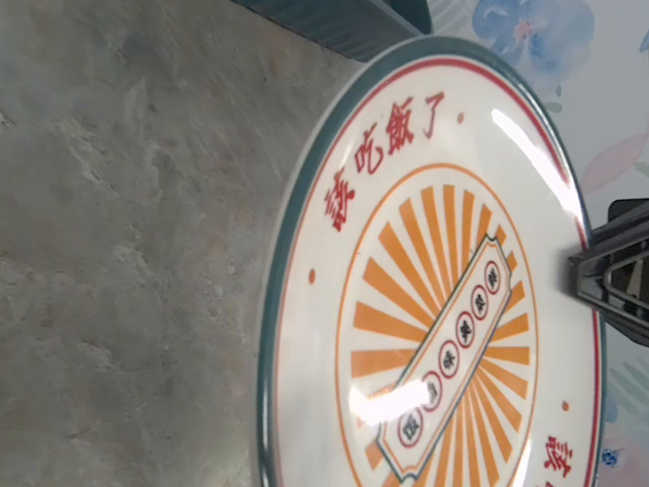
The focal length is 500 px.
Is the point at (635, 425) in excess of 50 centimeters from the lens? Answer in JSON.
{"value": true}
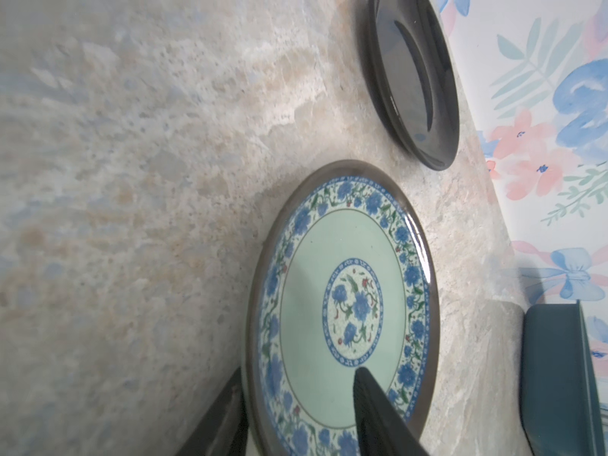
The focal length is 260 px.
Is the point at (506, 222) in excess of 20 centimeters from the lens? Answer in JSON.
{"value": true}
